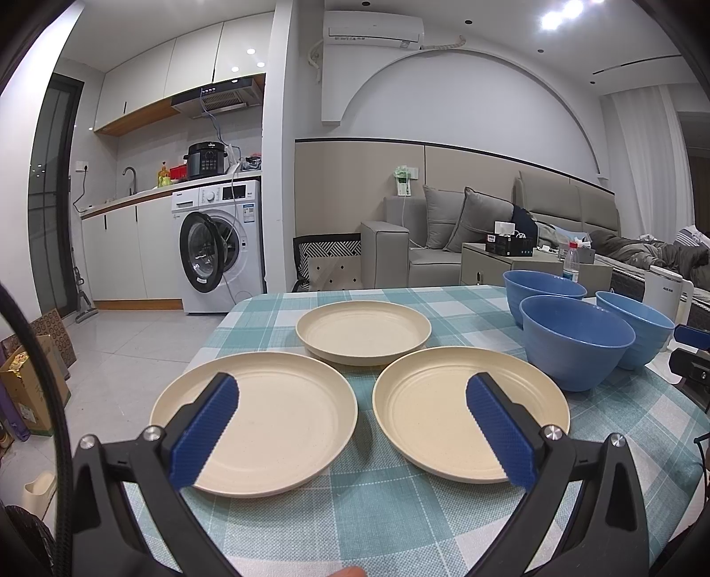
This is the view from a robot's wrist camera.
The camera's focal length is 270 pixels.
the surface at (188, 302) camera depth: 159.5 cm
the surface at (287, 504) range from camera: 14.6 cm
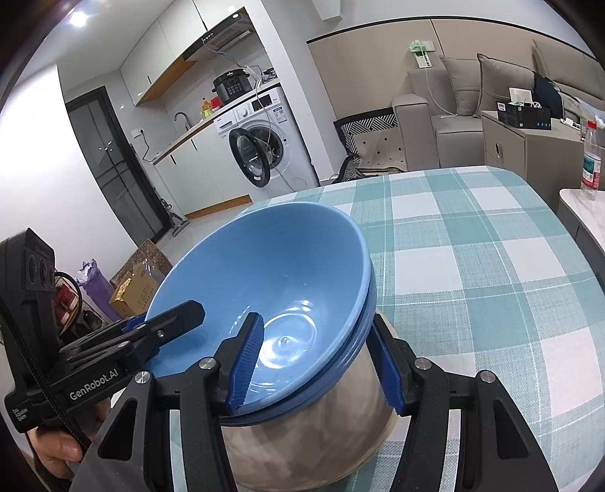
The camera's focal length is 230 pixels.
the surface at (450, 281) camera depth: 21.9 cm
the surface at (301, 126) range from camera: 136.5 cm
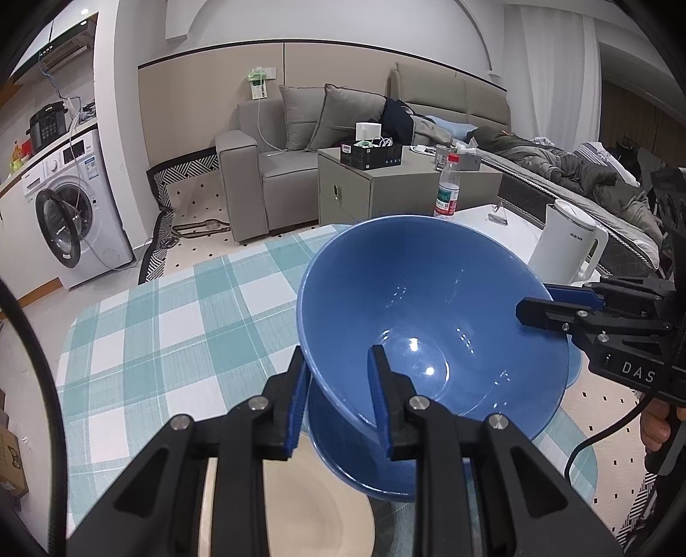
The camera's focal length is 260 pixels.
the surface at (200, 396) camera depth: 26.3 cm
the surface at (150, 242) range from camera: 123.5 cm
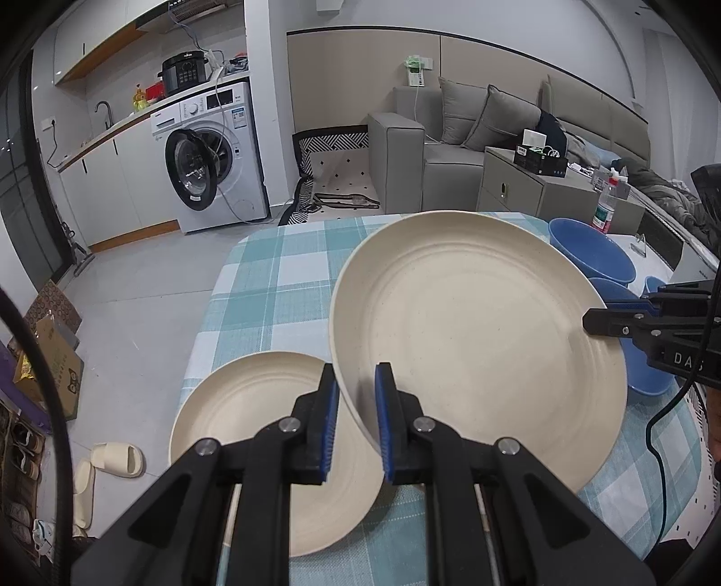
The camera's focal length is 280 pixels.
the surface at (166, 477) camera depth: 4.7 cm
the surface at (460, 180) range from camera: 120.8 cm
